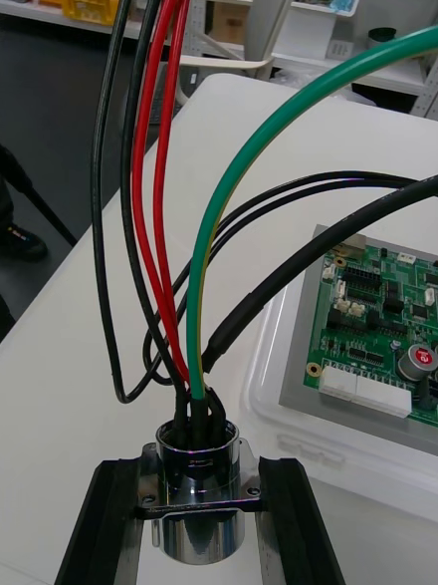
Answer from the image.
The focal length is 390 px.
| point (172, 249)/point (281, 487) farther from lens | Point (172, 249) |
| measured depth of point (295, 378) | 238 millimeters |
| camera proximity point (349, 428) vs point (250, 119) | Point (349, 428) |
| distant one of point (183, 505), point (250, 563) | Point (250, 563) |
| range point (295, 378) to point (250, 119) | 617 millimeters |
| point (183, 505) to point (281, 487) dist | 24 millimeters |
